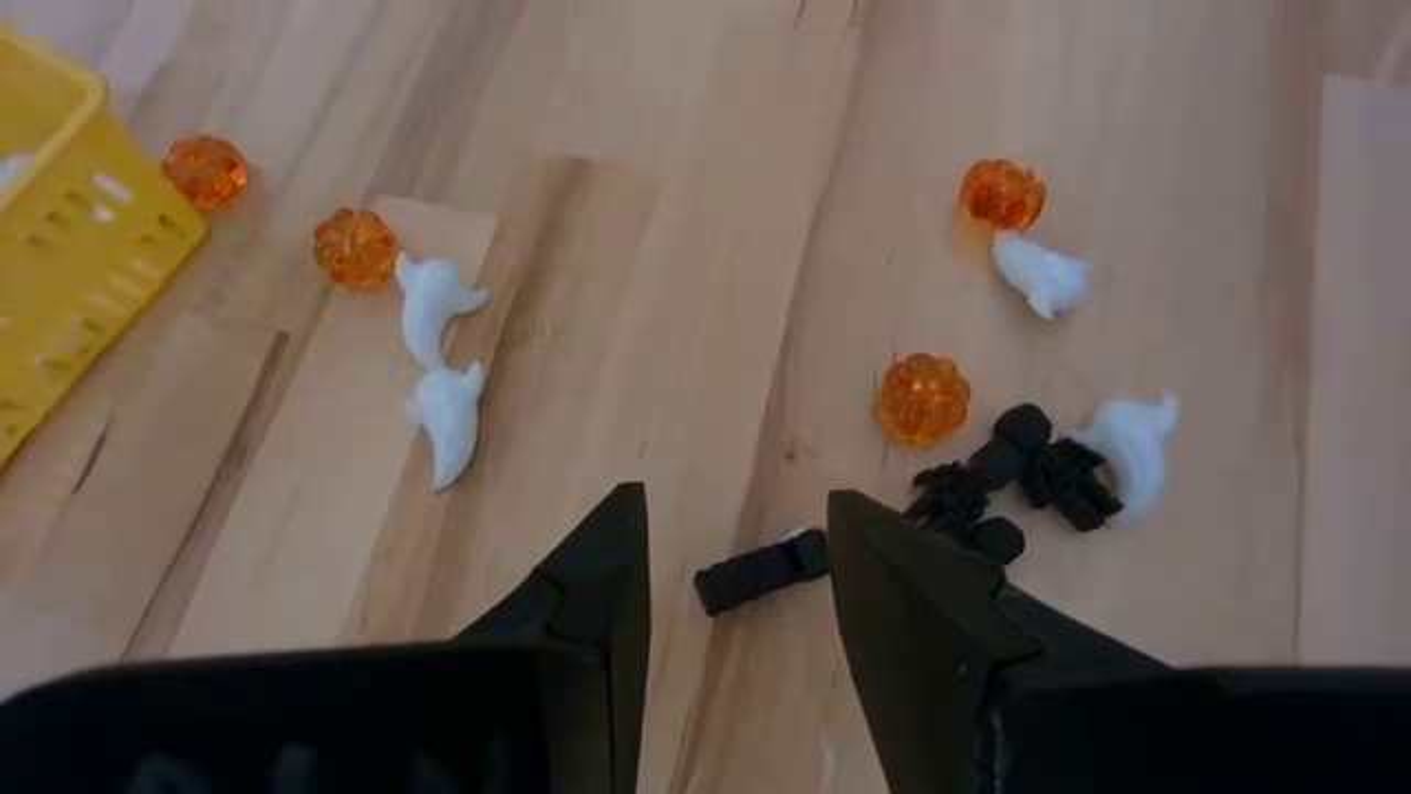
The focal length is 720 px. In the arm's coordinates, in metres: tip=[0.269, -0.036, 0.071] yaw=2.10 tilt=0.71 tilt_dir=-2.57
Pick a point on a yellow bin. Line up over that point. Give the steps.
Yellow bin: pixel (100, 223)
Where the gripper would land: (762, 580)
Error right in the picture ~ -0.173 m
Error up in the picture ~ 0.089 m
Picture right, in the arm's axes = (cos(yaw), sin(yaw)) = (cos(2.10), sin(2.10)) = (-0.505, 0.863)
Picture up, in the arm's axes = (-sin(yaw), cos(yaw)) = (-0.863, -0.505)
Move = error right * picture right + error up * picture up = -0.173 * (-0.505, 0.863) + 0.089 * (-0.863, -0.505) = (0.011, -0.194) m
Goal = tip + move = (0.269, -0.036) + (0.011, -0.194) = (0.280, -0.230) m
Length of the move = sqrt(0.011**2 + (-0.194)**2) = 0.194 m
Lined up already (within 0.02 m)? 0.194 >= 0.02, so no
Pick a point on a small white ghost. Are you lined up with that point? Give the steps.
Small white ghost: pixel (1046, 274)
Where the gripper would land: (762, 580)
Error right in the picture ~ 0.077 m
Error up in the picture ~ 0.078 m
Picture right, in the arm's axes = (cos(yaw), sin(yaw)) = (cos(2.10), sin(2.10)) = (-0.505, 0.863)
Picture up, in the arm's axes = (-sin(yaw), cos(yaw)) = (-0.863, -0.505)
Move = error right * picture right + error up * picture up = 0.077 * (-0.505, 0.863) + 0.078 * (-0.863, -0.505) = (-0.106, 0.027) m
Goal = tip + move = (0.269, -0.036) + (-0.106, 0.027) = (0.163, -0.009) m
Length of the move = sqrt((-0.106)**2 + 0.027**2) = 0.109 m
Lined up (within 0.02 m)? 0.109 >= 0.02, so no
